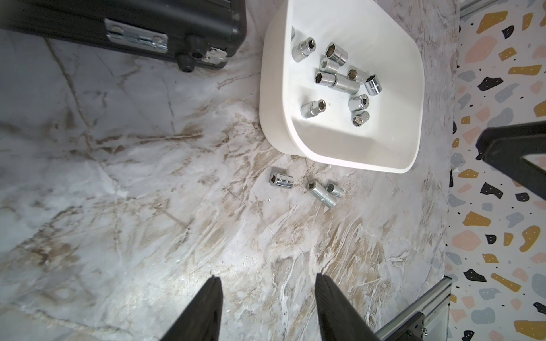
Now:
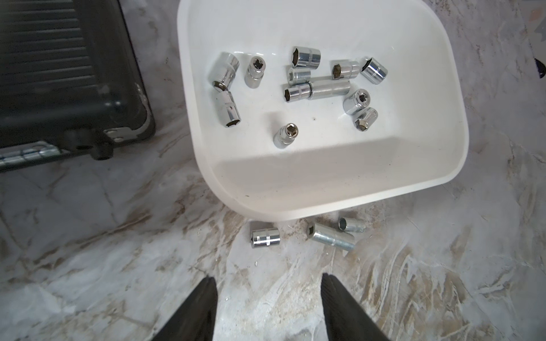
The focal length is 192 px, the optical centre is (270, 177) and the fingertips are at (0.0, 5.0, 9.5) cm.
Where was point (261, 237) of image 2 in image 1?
[282, 179]
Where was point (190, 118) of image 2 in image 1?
[285, 63]
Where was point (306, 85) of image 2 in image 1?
[333, 75]
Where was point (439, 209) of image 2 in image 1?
[383, 199]
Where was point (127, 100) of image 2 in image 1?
[242, 32]
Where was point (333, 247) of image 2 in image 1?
[320, 203]
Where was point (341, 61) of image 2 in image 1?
[356, 69]
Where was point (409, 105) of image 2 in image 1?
[388, 118]
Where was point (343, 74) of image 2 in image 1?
[356, 79]
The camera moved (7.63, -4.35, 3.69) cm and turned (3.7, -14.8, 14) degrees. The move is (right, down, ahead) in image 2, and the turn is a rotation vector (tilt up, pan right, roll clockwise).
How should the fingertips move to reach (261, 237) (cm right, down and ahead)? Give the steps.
Match in image 1: (282, 179)
Lens distortion: small
Without the rotation = (282, 179) rotated by (-3.7, 14.8, -14) degrees = (335, 182)
Parallax in x = 335 - 261 = 74 px
Pixels from centre = 335 - 270 = 65 px
Depth = (focal length · move right - pixels from centre · move ahead) / parallax = (192 · 7.63 - 65 · 3.69) / 74 = (1464.96 - 239.85) / 74 = 1225.11 / 74 = 16.6 cm
Right of the camera ≈ -0.7 cm
Down from the camera ≈ 4.8 cm
Offset = (right, down, depth) - fingertips = (-0.7, 4.8, 16.6) - (0.0, 5.0, 9.5) = (-0.7, -0.2, 7.1) cm
Between the fingers? no
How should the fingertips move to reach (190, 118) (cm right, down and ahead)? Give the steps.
Match in image 1: (285, 63)
Lens distortion: small
Without the rotation = (285, 63) rotated by (-3.7, 14.8, -14) degrees = (308, 69)
Parallax in x = 308 - 190 = 118 px
Pixels from centre = 308 - 270 = 38 px
Depth = (focal length · move right - pixels from centre · move ahead) / parallax = (192 · 7.63 - 38 · 3.69) / 118 = (1464.96 - 140.22) / 118 = 1324.74 / 118 = 11.2 cm
Right of the camera ≈ -4.7 cm
Down from the camera ≈ -3.2 cm
Offset = (right, down, depth) - fingertips = (-4.7, -3.2, 11.2) - (0.0, 5.0, 9.5) = (-4.7, -8.2, 1.7) cm
Between the fingers? no
